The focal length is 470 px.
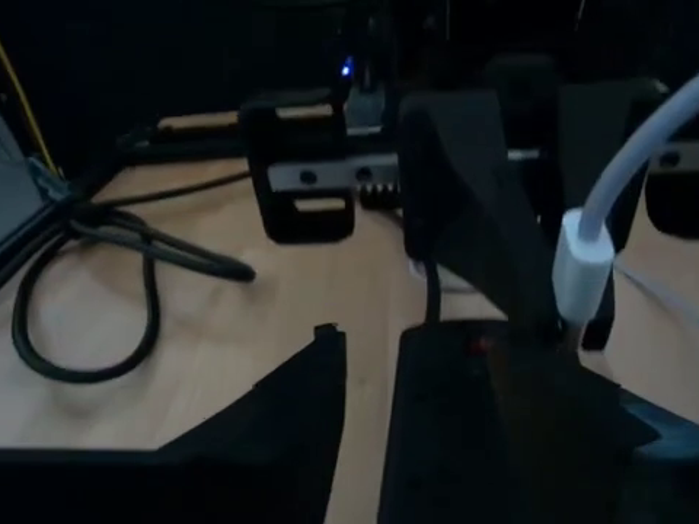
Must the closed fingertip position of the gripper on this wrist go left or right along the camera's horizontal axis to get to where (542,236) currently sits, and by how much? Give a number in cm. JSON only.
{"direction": "right", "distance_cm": 3.1}

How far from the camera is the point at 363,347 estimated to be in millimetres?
302

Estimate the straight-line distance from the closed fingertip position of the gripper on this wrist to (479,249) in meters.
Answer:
0.036

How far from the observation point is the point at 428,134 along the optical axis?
0.139 meters

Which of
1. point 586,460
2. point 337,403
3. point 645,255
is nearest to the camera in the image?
point 586,460

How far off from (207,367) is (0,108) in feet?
8.052

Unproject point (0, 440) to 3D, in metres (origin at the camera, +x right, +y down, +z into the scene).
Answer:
(-0.201, 0.103, 0.278)

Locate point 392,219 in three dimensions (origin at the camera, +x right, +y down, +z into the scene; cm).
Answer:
(3.8, -3.8, 41.7)

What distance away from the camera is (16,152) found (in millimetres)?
2899

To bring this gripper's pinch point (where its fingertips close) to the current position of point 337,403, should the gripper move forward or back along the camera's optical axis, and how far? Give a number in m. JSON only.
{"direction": "back", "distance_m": 0.019}

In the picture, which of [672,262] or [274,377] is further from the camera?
[672,262]

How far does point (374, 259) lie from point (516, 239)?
0.264 meters

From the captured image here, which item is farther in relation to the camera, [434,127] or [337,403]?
[434,127]

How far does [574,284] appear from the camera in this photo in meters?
0.087

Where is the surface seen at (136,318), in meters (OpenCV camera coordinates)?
(-0.156, 0.041, 0.351)

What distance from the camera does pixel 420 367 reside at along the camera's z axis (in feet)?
0.814

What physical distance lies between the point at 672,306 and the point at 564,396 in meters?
0.288

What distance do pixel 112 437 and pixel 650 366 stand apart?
309 mm

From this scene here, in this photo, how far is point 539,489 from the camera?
0.079 meters

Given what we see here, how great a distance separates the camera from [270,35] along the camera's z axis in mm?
979

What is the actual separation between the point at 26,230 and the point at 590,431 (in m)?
0.502

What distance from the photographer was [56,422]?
0.282 metres

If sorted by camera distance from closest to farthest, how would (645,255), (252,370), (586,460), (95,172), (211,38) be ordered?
(586,460)
(252,370)
(645,255)
(95,172)
(211,38)

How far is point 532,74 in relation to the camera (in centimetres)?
14.5

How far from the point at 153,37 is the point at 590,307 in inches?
45.96

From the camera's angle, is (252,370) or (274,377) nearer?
(274,377)

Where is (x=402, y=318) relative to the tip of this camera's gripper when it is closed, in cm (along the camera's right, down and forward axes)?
(2.1, 1.8, 20.9)
